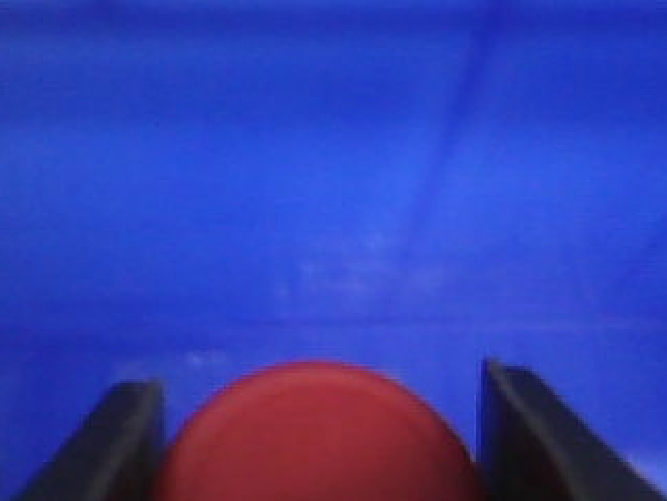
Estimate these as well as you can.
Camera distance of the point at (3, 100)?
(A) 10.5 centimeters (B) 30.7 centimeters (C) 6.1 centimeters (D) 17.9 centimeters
(D) 17.9 centimeters
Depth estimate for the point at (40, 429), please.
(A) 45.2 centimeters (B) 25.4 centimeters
(B) 25.4 centimeters
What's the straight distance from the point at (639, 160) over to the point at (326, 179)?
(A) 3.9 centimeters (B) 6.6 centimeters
(B) 6.6 centimeters
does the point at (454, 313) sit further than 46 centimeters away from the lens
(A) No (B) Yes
(A) No
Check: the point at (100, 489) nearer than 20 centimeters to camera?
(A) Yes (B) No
(A) Yes
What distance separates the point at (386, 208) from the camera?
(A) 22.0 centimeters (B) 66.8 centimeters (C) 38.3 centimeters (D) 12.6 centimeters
(A) 22.0 centimeters
